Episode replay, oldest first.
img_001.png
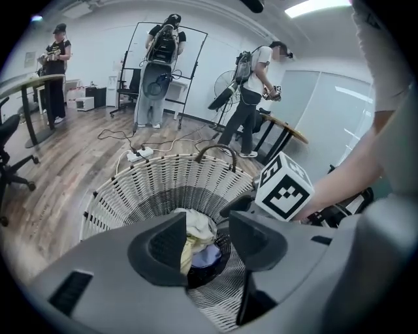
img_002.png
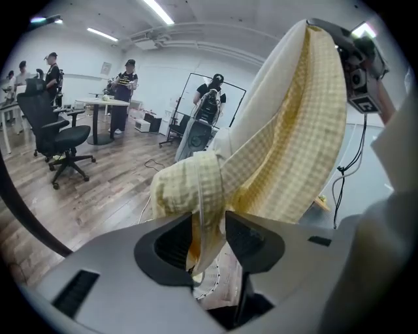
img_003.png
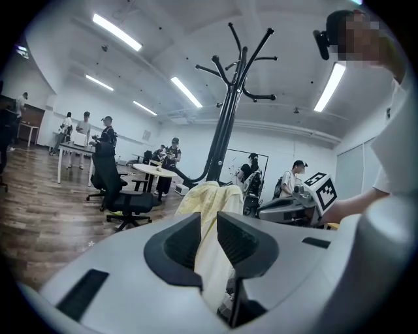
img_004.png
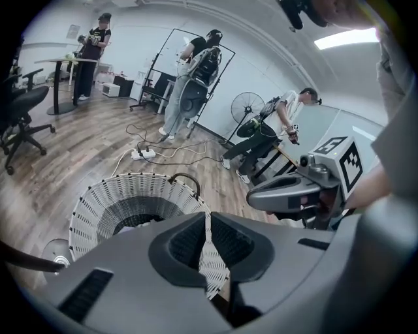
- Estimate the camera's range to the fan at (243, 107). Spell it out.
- Two hundred nine centimetres
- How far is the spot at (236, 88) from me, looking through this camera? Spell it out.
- Two hundred five centimetres
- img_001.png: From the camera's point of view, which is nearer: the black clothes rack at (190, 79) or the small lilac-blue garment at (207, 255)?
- The small lilac-blue garment
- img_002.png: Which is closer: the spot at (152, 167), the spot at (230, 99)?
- The spot at (152, 167)
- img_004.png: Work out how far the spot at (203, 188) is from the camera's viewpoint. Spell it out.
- Ninety-seven centimetres
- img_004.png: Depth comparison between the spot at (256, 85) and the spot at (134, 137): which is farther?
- The spot at (256, 85)
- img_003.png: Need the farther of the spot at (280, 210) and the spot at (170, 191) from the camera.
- The spot at (170, 191)
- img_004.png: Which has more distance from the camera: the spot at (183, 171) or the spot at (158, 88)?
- The spot at (158, 88)
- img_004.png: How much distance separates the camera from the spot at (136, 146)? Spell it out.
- Eighty-nine centimetres
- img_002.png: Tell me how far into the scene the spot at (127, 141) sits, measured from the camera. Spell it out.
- One hundred seventy centimetres
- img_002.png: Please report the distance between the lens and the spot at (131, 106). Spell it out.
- Two hundred seventy centimetres
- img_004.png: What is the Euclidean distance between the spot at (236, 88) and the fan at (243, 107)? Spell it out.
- Fifty-seven centimetres
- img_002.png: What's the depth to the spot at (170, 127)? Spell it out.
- Two hundred twenty-one centimetres
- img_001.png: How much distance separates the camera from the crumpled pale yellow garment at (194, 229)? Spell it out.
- Thirty-three centimetres
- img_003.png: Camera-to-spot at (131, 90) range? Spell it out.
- Two hundred ninety-eight centimetres
